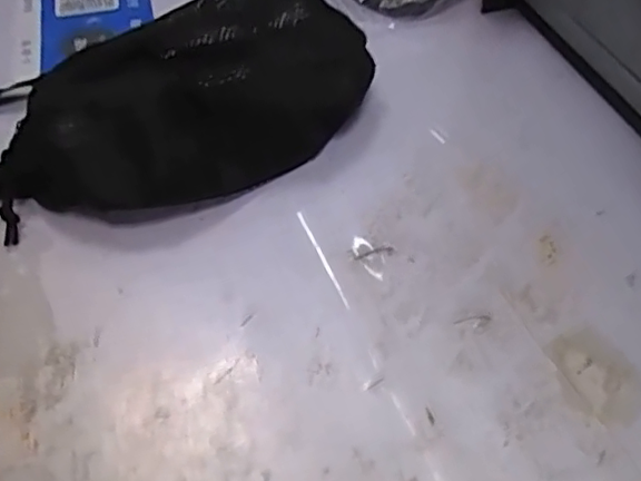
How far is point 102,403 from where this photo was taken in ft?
1.15

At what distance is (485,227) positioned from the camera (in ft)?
1.43

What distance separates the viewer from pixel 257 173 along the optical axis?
0.46m

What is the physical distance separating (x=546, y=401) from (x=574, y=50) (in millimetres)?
306

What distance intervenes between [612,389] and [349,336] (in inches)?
5.74

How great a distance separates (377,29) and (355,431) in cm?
36.9

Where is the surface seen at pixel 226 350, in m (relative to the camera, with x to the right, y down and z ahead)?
(-0.053, 0.062, 0.373)

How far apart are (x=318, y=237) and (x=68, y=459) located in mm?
198

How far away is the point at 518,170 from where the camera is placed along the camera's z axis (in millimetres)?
476

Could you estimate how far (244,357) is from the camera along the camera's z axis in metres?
0.37

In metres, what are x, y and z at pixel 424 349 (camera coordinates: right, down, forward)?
(0.059, 0.062, 0.376)

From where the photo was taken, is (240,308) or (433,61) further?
(433,61)

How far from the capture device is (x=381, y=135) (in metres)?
0.49

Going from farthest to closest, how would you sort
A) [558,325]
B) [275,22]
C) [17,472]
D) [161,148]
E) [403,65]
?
[403,65] → [275,22] → [161,148] → [558,325] → [17,472]

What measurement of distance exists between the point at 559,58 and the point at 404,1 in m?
0.14

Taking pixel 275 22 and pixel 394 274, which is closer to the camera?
pixel 394 274

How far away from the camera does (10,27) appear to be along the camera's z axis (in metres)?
0.64

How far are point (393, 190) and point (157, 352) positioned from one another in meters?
0.19

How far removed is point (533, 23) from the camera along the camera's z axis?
0.59m

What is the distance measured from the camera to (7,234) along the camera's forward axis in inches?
16.91

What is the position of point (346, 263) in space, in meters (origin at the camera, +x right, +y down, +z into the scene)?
(0.017, 0.015, 0.418)

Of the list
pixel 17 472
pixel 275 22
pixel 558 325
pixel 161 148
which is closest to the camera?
pixel 17 472

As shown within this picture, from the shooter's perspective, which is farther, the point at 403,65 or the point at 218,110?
the point at 403,65
